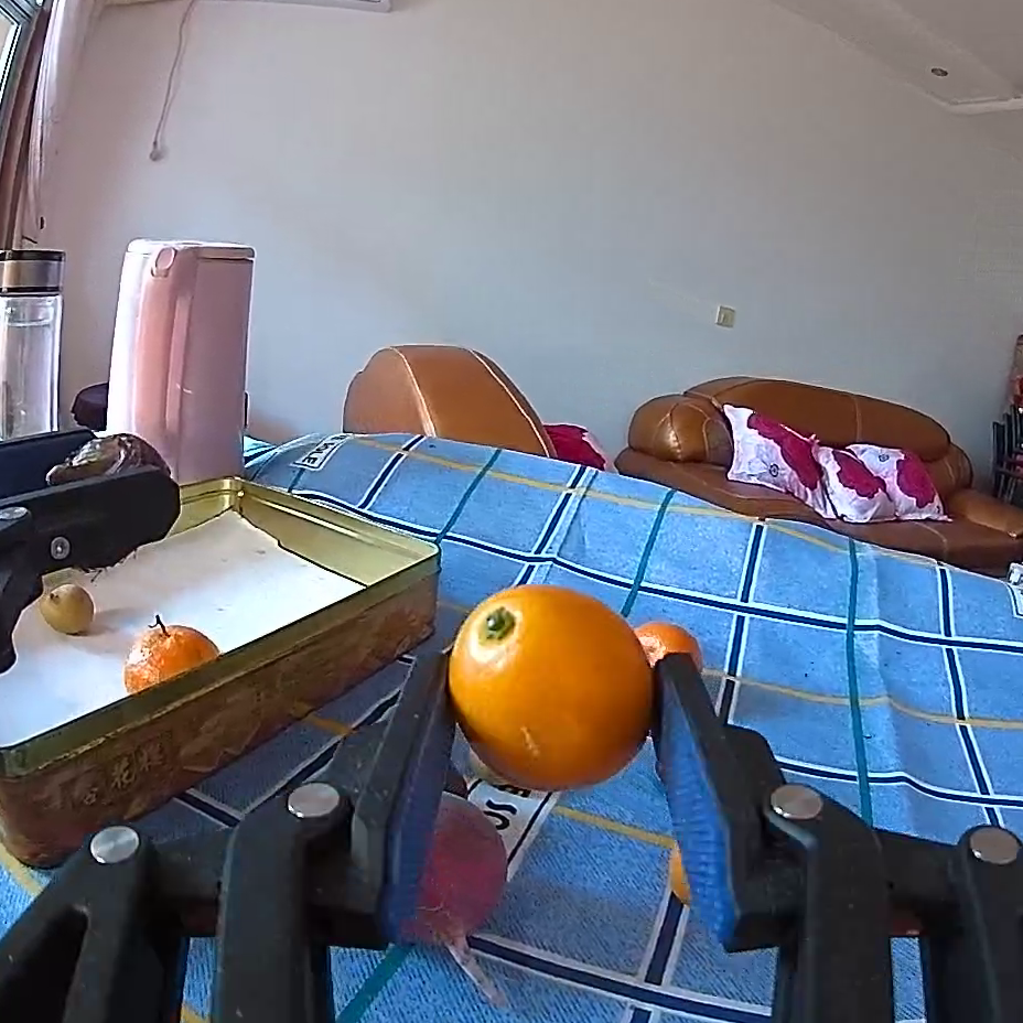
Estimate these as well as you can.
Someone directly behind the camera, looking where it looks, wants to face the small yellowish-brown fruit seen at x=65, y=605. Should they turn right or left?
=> Left.
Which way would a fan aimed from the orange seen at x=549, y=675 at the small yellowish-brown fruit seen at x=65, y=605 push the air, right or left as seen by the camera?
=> Left.
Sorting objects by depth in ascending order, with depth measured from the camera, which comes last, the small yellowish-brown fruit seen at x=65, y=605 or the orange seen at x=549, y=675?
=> The small yellowish-brown fruit.
